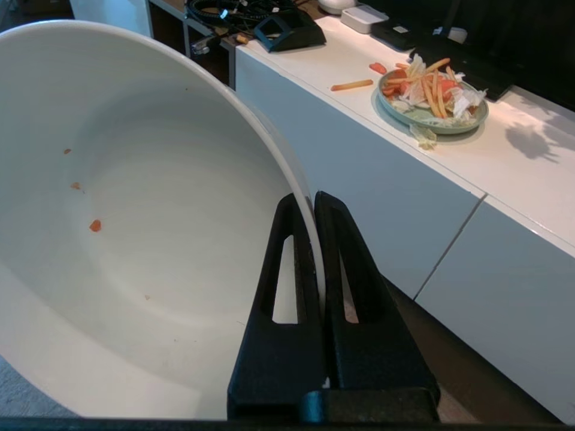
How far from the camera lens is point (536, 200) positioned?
1.893ft

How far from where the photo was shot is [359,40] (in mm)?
884

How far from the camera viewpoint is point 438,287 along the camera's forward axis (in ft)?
2.381

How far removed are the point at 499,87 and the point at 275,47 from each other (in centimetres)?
45.1

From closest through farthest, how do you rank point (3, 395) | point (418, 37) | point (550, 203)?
point (550, 203), point (3, 395), point (418, 37)

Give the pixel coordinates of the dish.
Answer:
(94, 221)

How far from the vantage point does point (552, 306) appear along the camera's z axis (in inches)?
22.37

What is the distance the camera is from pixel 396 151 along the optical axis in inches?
25.11

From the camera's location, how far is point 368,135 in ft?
2.190

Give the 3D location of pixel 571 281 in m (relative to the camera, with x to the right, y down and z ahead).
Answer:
(0.389, 0.091, 0.531)

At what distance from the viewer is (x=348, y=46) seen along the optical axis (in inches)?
33.88

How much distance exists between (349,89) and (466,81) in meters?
0.235

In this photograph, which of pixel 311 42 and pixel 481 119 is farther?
pixel 311 42

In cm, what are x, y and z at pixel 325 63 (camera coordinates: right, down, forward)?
(7.8, -31.3, 79.7)

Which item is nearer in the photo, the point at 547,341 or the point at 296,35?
the point at 547,341

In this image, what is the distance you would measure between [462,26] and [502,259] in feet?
1.828

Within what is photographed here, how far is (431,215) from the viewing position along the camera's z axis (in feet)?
2.137

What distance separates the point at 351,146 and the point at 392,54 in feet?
0.944
